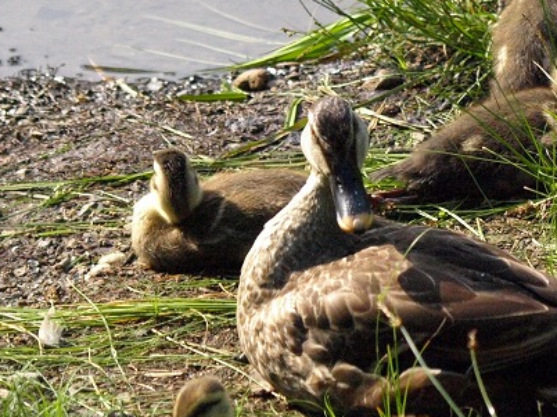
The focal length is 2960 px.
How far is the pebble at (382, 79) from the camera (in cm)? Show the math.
Edges: (361, 86), (404, 78)
Actual size ≈ 16.6 cm
Size in the image = √((404 - 361)² + (86 - 78)²) = 44 px
Distance from the camera = focal length × actual size / size in the image = 2960 × 16.6 / 44 = 1116.7 cm
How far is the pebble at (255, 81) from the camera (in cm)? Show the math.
Edges: (232, 82), (273, 78)
Actual size ≈ 16.0 cm
Size in the image = √((273 - 232)² + (82 - 78)²) = 41 px
Distance from the camera = focal length × actual size / size in the image = 2960 × 16.0 / 41 = 1155.1 cm
